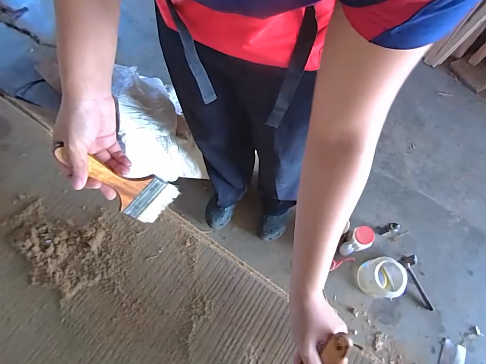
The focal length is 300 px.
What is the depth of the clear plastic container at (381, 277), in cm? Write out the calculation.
Edges: (355, 277), (407, 277)
Real size across the line of sight ≈ 17.9 cm
Size in the image = 407 − 355 = 52 px
Depth = focal length × real size ÷ size in the image = 300 × 17.9 ÷ 52 = 103.3 cm
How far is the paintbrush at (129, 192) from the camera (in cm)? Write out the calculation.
Edges: (54, 150), (170, 204)
Real size across the line of sight ≈ 18.5 cm
Size in the image = √((170 − 54)² + (204 − 150)²) = 128 px
Depth = focal length × real size ÷ size in the image = 300 × 18.5 ÷ 128 = 43.4 cm
